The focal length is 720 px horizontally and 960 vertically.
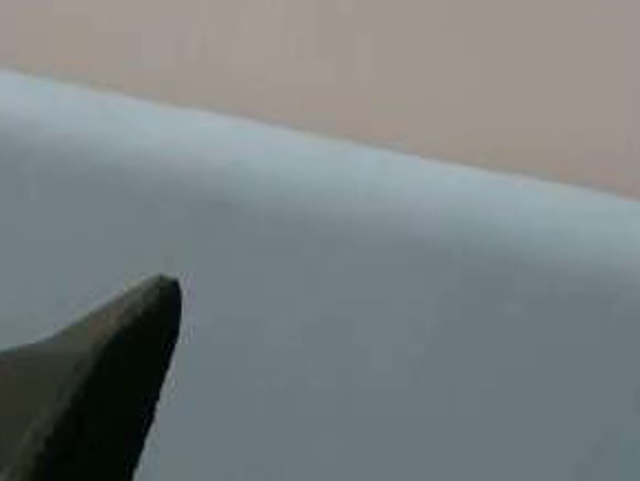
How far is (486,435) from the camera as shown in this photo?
1.968 ft

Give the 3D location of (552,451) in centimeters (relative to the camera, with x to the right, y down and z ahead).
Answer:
(19.6, 13.2, 57.8)

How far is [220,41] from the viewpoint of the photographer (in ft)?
2.599

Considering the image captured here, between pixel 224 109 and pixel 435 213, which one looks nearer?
pixel 435 213

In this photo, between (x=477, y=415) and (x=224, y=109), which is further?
(x=224, y=109)

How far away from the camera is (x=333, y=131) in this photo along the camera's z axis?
757 millimetres

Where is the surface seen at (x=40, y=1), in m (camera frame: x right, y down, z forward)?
(-0.315, -0.203, 0.876)

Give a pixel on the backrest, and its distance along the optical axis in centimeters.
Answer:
(477, 353), 59.6 centimeters

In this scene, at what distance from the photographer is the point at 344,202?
63.3 centimetres

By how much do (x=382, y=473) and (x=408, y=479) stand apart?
0.025m

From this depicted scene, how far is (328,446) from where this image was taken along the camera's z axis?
661 mm

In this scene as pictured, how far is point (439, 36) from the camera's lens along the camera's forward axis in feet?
2.299

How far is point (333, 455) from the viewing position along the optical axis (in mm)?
661

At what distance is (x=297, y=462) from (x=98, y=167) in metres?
0.286

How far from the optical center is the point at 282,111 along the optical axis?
77.5 cm

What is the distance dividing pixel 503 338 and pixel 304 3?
33.5 cm

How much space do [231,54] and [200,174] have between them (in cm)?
15.0
